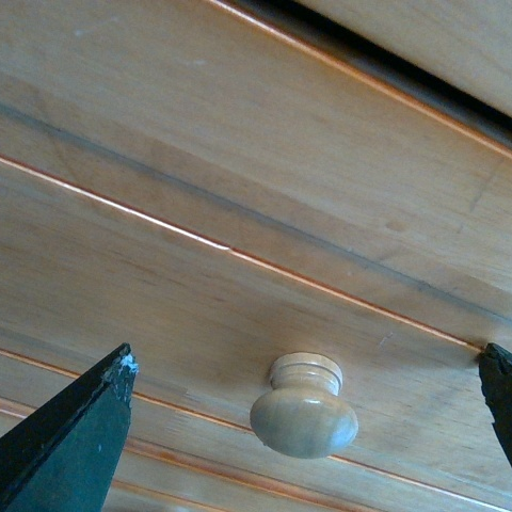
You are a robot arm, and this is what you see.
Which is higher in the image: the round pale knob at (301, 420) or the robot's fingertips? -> the robot's fingertips
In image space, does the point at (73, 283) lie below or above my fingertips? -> above
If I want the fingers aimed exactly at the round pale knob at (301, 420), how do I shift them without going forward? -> right 0.0 cm, then down 1.1 cm
